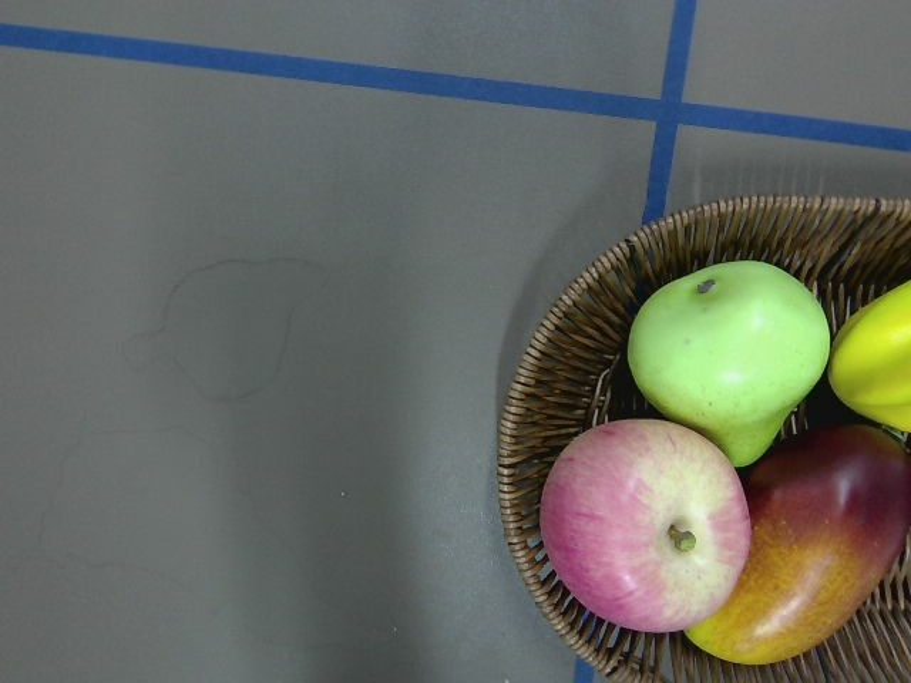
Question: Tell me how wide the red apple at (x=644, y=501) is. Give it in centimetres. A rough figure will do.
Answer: 8

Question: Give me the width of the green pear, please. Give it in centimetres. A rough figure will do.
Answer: 7

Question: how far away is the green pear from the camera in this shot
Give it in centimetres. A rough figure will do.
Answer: 25

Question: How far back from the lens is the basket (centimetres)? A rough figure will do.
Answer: 29

